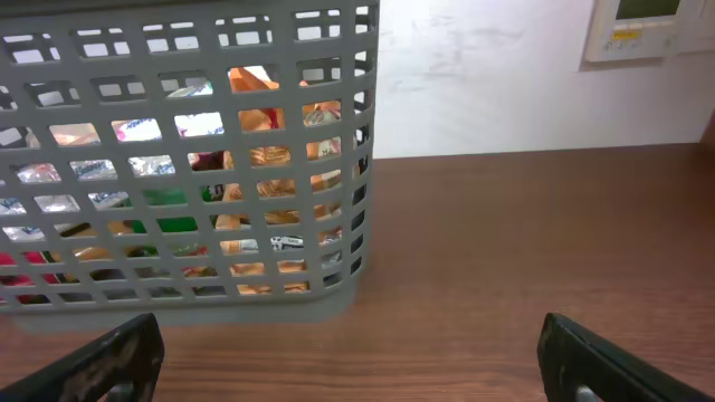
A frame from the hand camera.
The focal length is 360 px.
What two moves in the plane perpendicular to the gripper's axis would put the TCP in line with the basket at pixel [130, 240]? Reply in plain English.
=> You'd move 16.1 cm left and 6.2 cm down.
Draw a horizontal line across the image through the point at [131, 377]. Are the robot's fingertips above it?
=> Yes.
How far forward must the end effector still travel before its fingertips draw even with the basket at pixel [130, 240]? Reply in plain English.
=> 14.9 cm more.
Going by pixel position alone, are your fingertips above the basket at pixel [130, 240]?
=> No.
